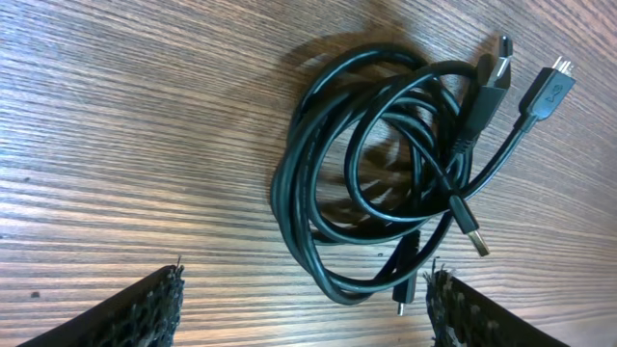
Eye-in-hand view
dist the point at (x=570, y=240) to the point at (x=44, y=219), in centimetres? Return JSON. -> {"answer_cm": 39.4}
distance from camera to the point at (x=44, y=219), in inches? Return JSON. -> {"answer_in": 4.8}
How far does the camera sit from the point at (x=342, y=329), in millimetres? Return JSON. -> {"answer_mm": 240}
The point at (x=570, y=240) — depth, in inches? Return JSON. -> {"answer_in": 11.5}
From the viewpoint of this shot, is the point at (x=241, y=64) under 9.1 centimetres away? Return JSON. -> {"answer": false}
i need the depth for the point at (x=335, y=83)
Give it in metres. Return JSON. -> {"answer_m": 0.131}
